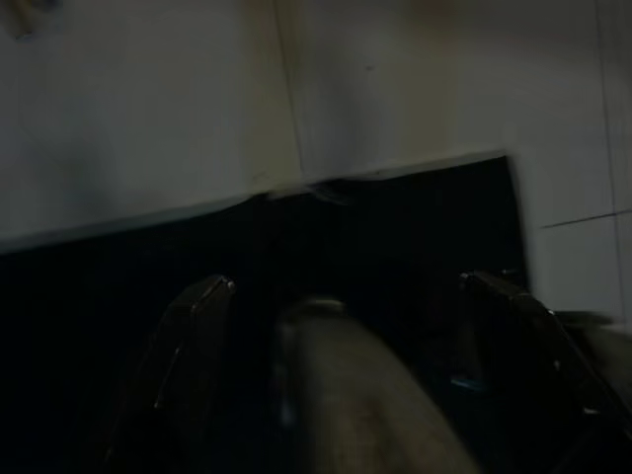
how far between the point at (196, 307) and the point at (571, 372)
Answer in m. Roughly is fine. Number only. 0.07
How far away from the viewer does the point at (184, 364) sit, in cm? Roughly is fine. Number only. 7
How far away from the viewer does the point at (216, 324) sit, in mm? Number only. 96
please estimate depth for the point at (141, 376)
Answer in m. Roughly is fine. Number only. 0.07
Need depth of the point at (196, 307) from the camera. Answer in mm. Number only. 85
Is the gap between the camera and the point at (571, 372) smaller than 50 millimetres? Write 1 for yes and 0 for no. 0
